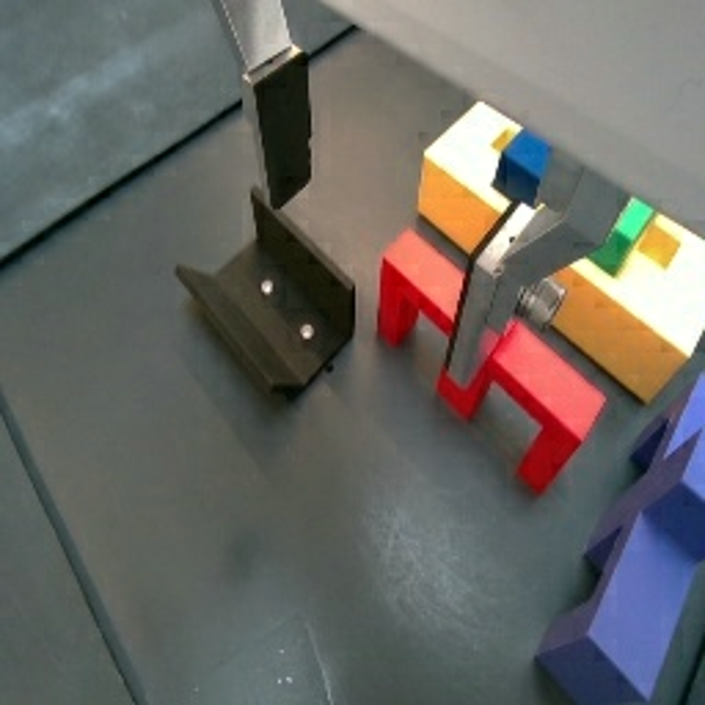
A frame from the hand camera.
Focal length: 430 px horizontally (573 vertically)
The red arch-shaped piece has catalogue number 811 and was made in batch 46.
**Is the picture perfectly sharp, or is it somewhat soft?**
It is somewhat soft and low in resolution, though the objects are still easy to make out.

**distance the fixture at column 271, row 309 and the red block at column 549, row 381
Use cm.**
About 21.7 centimetres apart.

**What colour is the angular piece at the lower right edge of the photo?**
Purple-blue

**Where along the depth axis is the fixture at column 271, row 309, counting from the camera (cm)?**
36.3 centimetres or so.

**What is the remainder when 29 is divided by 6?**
The remainder is 5, because 6 times 4 is 24 and 29 minus 24 is 5.

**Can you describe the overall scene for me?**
Several brightly coloured, angular pieces sit on a dark grey surface, along with a black angled holder fastened by two screws. Parts of a metal gripper reach in from the top, with one finger close to a red piece shaped like an arch.

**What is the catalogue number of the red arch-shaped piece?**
811

